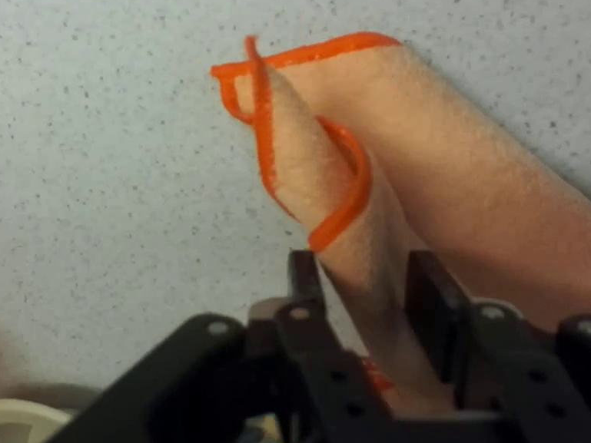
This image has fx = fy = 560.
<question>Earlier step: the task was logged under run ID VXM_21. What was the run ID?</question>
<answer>VXM_21</answer>
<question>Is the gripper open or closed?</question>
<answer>The gripper is open, with its fingers apart on either side of the cloth.</answer>
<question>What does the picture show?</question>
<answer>A black gripper is positioned around a folded, peach-coloured cloth with bright orange edging on a pale speckled surface.</answer>
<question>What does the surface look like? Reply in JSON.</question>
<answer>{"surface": "flat, speckled", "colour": "pale grey-white"}</answer>
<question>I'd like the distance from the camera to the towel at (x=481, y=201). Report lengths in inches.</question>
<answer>Roughly 7.5 inches</answer>
